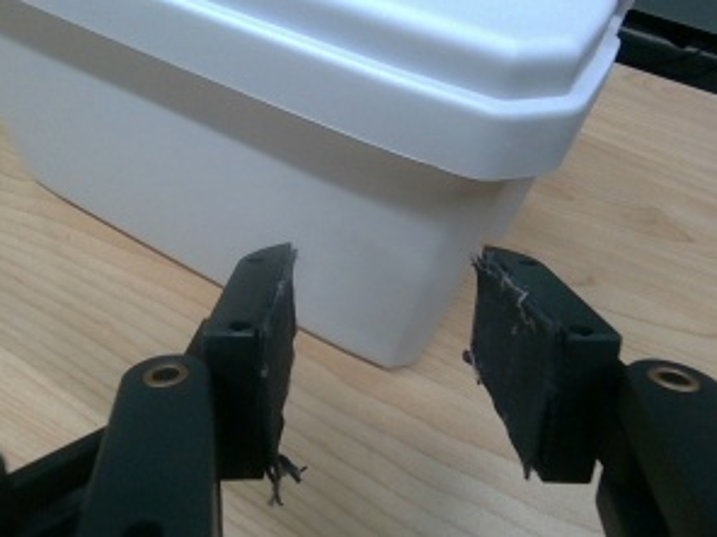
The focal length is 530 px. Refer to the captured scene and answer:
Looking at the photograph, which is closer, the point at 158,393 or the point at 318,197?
the point at 158,393

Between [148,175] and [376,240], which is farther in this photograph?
[148,175]

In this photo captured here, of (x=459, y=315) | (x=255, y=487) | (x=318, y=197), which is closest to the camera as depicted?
(x=318, y=197)

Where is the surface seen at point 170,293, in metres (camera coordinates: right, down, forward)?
(-0.082, 0.011, 0.227)

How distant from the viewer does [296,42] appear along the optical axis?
0.386 feet

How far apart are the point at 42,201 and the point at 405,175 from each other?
0.20m

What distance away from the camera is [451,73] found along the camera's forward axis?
110mm

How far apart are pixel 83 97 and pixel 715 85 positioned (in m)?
2.01

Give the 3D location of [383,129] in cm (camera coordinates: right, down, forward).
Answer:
(0.6, -3.2, 12.0)

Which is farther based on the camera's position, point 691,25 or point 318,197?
point 691,25

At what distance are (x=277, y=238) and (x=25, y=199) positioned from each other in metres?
0.15

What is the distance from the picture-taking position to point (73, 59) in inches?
6.63

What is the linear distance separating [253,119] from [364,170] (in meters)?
0.04

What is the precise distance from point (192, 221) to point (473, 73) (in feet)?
0.42

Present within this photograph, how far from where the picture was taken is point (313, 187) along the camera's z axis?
0.16m

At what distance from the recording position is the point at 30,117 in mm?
209

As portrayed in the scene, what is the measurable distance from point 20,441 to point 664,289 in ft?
0.96

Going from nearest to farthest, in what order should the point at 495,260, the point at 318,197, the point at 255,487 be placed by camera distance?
the point at 495,260, the point at 318,197, the point at 255,487

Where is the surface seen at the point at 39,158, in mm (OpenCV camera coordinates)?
(-144, -50, 229)

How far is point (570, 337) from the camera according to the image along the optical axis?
7.5 cm

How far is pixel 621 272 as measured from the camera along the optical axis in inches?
10.85

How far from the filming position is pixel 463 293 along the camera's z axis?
0.25 metres

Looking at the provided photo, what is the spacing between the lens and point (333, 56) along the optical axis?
0.12m
